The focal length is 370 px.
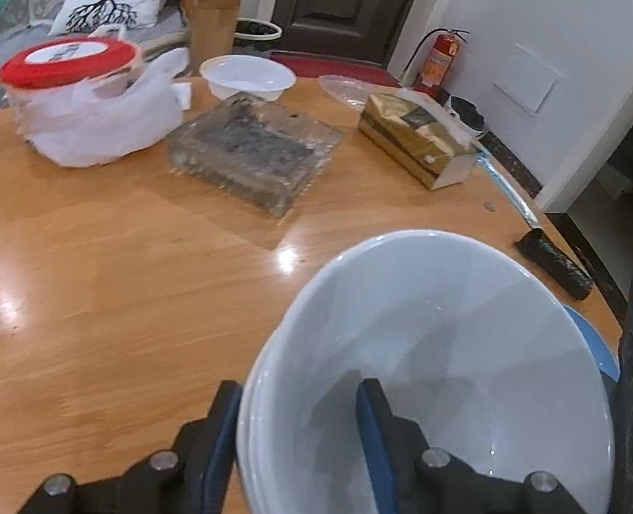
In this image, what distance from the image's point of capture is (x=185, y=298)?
0.282 meters

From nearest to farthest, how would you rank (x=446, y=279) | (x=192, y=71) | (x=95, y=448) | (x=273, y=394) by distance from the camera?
(x=273, y=394)
(x=446, y=279)
(x=95, y=448)
(x=192, y=71)

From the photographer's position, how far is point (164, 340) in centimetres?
25.5

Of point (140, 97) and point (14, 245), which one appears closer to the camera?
point (14, 245)

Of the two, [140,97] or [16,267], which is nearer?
[16,267]

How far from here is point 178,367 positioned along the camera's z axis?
244mm

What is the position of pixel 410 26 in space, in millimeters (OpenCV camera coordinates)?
(593, -1452, 1929)

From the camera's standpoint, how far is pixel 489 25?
158.1 cm

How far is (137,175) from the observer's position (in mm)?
359

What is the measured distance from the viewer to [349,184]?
0.439 metres

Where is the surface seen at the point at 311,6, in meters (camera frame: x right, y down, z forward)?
(-0.013, -1.423, 1.737)

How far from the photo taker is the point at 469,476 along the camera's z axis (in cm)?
6.5

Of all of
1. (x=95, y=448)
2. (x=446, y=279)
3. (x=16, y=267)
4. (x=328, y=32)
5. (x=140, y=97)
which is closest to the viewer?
(x=446, y=279)

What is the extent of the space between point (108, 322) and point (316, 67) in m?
1.991

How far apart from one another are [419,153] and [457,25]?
1937 mm

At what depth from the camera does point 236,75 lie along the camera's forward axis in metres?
0.542

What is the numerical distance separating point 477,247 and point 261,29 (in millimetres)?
1592

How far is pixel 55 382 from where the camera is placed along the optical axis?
206 mm

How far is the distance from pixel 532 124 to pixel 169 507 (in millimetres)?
1994

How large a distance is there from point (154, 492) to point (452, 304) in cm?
12.9

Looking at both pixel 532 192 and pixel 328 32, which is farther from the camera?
pixel 328 32

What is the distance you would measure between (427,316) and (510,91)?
1971 mm

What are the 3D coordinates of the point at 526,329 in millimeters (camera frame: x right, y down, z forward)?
(92, 29, 141)
